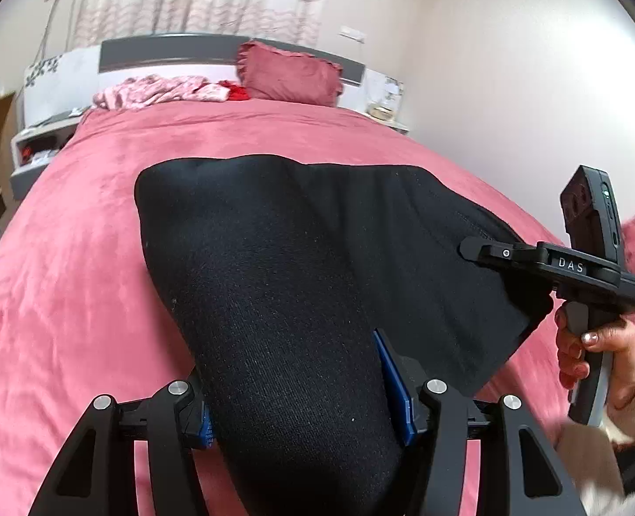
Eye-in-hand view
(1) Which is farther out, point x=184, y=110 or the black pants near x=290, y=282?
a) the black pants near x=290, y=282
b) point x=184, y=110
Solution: b
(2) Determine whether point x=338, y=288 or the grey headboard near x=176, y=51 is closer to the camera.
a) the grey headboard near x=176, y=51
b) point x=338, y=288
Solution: b
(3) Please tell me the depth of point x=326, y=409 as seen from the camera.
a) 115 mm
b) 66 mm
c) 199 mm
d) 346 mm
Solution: b
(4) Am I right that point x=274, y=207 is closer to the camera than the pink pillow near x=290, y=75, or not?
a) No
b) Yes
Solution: b
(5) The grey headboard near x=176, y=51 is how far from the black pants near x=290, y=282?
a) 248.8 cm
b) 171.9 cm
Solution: b
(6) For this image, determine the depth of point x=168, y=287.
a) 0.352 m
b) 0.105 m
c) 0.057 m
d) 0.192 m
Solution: b
